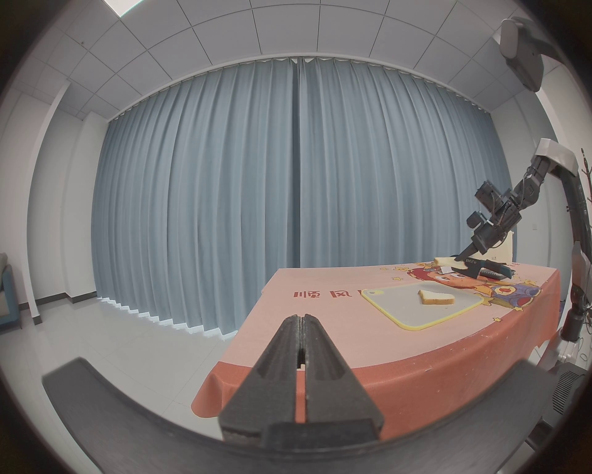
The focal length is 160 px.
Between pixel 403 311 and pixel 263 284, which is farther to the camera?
pixel 263 284

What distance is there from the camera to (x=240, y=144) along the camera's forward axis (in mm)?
1185

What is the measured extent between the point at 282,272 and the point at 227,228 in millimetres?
820

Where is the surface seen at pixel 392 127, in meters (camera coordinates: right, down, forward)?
(0.889, -1.003, 1.147)

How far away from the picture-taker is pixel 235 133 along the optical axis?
1201 millimetres

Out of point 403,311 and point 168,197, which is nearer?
point 403,311

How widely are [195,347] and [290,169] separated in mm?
1654

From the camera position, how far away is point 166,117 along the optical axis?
118.6 cm

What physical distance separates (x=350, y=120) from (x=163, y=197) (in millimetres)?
1836

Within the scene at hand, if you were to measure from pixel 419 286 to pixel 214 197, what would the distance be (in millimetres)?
1395

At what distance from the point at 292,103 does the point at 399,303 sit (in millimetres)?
1619

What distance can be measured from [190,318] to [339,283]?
5.040 ft

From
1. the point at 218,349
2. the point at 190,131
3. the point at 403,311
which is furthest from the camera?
the point at 190,131

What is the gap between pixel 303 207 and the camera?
3.793ft

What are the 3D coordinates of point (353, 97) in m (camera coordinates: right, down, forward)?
(0.542, -1.316, 1.160)

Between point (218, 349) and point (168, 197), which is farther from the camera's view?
point (168, 197)

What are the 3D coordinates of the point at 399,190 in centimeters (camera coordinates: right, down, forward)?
(85.6, -38.4, 115.4)

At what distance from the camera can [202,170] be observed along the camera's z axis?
3.979 feet

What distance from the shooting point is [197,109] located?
47.25 inches

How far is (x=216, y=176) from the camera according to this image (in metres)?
1.199

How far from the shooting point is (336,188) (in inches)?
47.52

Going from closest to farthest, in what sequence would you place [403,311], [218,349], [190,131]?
[403,311]
[218,349]
[190,131]

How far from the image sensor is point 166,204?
48.01 inches
